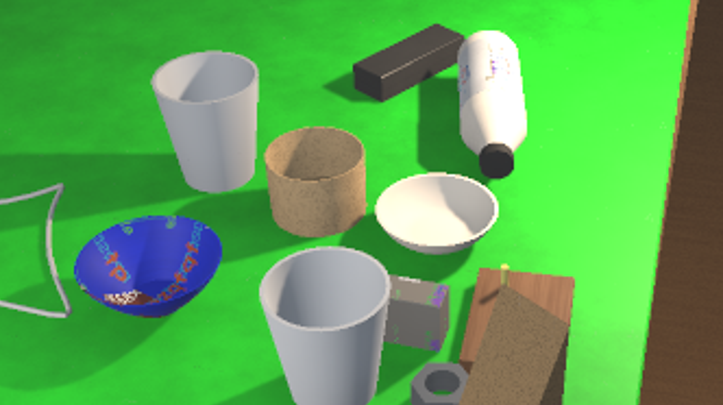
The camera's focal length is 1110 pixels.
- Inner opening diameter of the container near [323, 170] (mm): 80
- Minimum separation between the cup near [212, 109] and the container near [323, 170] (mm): 29
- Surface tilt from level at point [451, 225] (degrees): 2
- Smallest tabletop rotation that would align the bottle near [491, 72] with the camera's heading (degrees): 5
